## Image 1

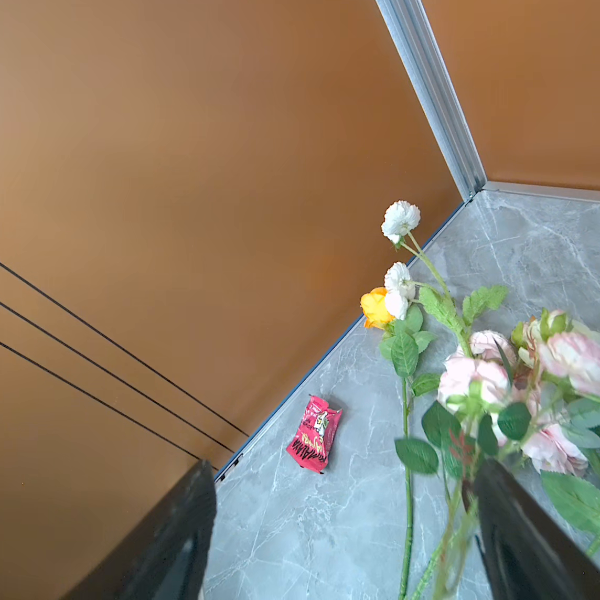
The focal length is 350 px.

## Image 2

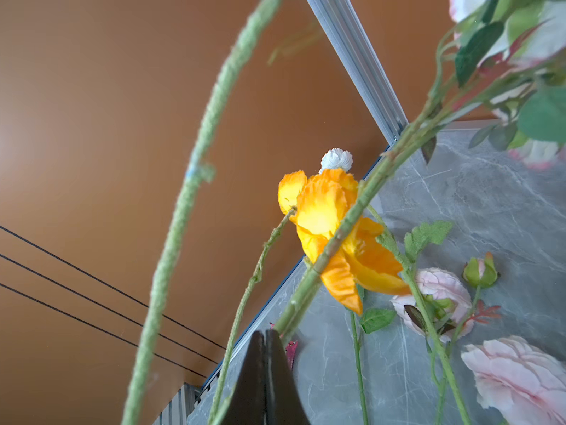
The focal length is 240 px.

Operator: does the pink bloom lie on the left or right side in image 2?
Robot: right
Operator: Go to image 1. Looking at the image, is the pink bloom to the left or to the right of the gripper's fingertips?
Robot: right
